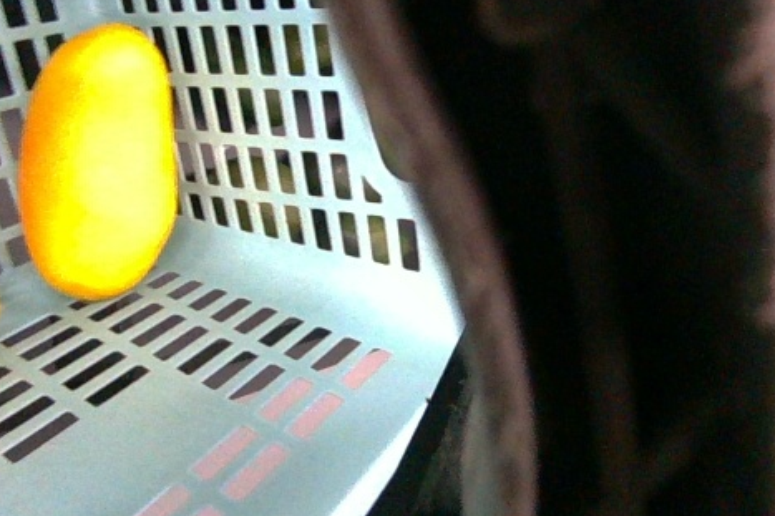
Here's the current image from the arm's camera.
Give me the longest visible dimension of the mango @ x=97, y=161.

about 11.6 centimetres

How far off is the mango @ x=97, y=161 from whoever took this picture?

about 26.9 centimetres

